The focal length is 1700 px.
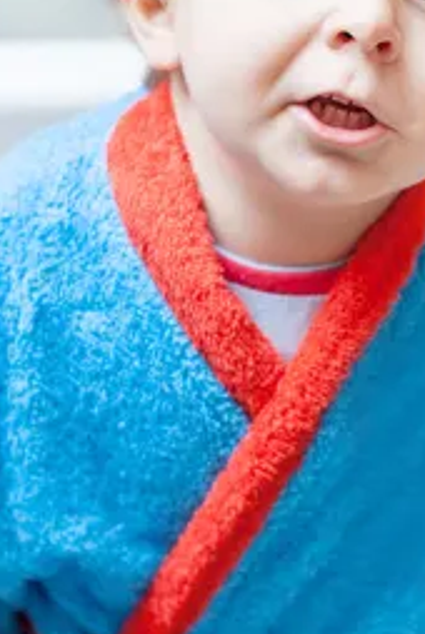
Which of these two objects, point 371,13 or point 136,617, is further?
point 136,617

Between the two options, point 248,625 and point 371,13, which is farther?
point 248,625

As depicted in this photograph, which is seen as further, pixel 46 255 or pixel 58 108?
pixel 58 108

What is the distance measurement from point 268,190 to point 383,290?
0.21 ft

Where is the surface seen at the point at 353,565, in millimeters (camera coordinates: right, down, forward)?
(59, 103, 703)

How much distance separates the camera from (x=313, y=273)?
0.68 meters

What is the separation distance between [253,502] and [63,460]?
0.25ft

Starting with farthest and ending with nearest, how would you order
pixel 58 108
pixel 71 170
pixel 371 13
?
pixel 58 108 → pixel 71 170 → pixel 371 13

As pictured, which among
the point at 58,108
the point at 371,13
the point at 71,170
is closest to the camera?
the point at 371,13

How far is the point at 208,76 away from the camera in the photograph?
1.98ft

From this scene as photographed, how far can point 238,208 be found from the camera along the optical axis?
66 centimetres

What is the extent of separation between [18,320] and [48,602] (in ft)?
0.48

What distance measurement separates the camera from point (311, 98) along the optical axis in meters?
0.59

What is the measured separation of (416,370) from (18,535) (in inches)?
6.8

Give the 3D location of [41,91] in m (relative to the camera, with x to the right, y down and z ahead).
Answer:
(-0.09, -0.12, 0.93)

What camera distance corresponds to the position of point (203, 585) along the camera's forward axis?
0.69 m

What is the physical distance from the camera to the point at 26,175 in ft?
2.22

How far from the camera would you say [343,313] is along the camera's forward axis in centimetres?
66

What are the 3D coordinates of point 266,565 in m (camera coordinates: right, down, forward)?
(0.02, 0.10, 0.69)

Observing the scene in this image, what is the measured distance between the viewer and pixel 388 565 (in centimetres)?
71

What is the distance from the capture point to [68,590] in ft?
2.35

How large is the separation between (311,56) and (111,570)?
23 cm
